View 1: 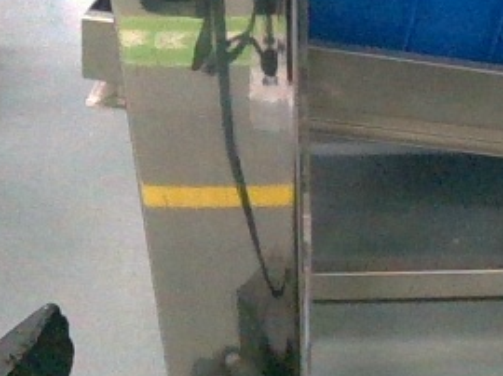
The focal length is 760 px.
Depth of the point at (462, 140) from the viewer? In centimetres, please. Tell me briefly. I'd say 85.7 centimetres.
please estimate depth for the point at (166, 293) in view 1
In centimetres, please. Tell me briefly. Maybe 20.7 centimetres.
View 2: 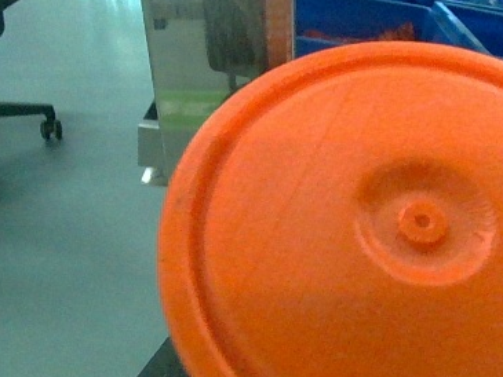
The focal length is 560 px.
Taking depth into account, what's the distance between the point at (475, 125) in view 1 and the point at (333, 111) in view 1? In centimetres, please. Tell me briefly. They're about 16.5 centimetres apart.
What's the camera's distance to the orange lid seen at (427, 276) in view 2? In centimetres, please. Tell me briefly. About 6.1 centimetres from the camera.
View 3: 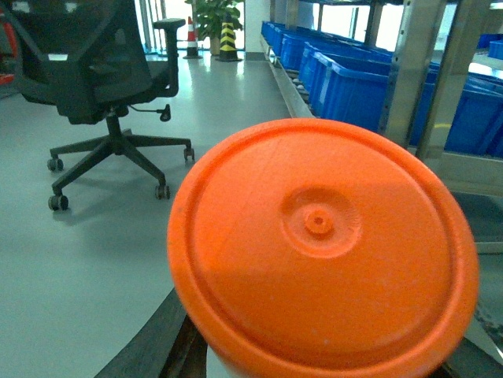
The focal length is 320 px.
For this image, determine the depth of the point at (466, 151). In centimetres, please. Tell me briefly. That's 86.6 centimetres.
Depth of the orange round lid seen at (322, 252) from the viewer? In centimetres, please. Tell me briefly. 6.5 centimetres or so.
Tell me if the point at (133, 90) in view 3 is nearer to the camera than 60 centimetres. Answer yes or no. No
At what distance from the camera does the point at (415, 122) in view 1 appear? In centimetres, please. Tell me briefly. Looks like 84.4 centimetres.
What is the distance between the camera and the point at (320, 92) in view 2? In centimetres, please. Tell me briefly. Maybe 6.2 centimetres.
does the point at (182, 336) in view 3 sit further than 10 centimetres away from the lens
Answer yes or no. No
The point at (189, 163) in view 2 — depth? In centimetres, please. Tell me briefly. Roughly 6.3 centimetres.
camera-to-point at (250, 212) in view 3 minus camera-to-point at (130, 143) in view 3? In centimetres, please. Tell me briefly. Something like -136.6 centimetres.
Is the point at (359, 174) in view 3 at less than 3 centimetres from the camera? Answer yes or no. No
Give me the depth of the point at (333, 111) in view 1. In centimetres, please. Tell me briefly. It's 84.5 centimetres away.
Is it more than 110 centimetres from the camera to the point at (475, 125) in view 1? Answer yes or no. No
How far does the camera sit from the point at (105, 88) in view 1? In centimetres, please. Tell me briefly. 86.9 centimetres or so.
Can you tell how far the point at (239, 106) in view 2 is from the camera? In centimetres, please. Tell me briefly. Roughly 6.3 centimetres.
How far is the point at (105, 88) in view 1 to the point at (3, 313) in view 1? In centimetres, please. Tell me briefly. About 33.3 centimetres.
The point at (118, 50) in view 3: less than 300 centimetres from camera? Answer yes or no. Yes
